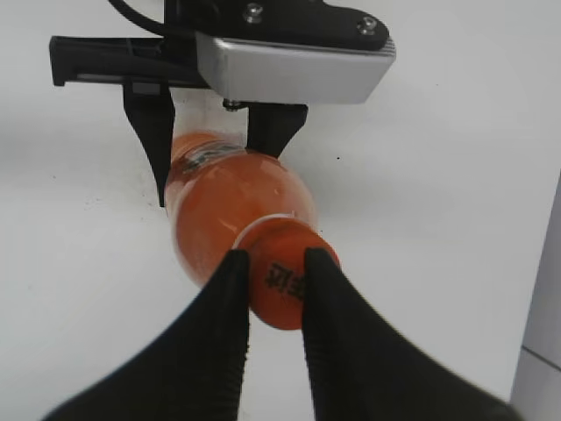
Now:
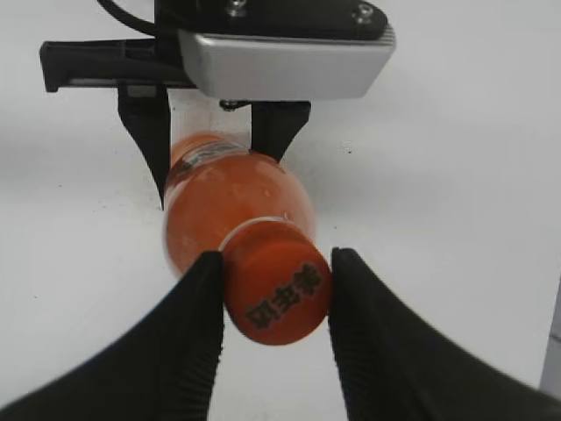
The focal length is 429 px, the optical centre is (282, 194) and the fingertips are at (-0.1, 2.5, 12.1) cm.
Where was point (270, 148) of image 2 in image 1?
[268, 148]
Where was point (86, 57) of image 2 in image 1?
[94, 53]
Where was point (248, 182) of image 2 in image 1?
[256, 181]
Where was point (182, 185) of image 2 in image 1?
[192, 183]
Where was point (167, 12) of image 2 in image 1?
[189, 16]
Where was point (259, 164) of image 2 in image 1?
[264, 164]
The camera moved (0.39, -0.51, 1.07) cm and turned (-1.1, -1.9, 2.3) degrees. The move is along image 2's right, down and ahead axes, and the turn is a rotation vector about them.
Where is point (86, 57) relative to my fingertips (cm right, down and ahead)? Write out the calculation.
Match in image 1: (94, 53)
Lens distortion: small
With the camera's turn undone = (94, 53) rotated by (1.1, 1.9, -2.3) degrees = (104, 53)
Parallax in x = 104 - 86 = 18 px
Pixels from centre = 104 - 282 = -178 px
Depth = (focal length * move right - pixels from centre * move ahead) / parallax = (429 * 0.39 - (-178) * 1.07) / 18 = (167.31 - (-190.46)) / 18 = 357.77 / 18 = 19.9 cm
Right of the camera = (x - centre x) * depth / focal length = (86 - 282) * 19.9 / 429 = -9.1 cm
Down from the camera = (y - centre y) * depth / focal length = (57 - 194) * 19.9 / 429 = -6.4 cm
From the fingertips = (right, down, depth) - fingertips = (-9.1, -6.4, 19.9) - (-0.1, 2.5, 12.1) = (-9.0, -8.9, 7.8) cm
Between the fingers? no
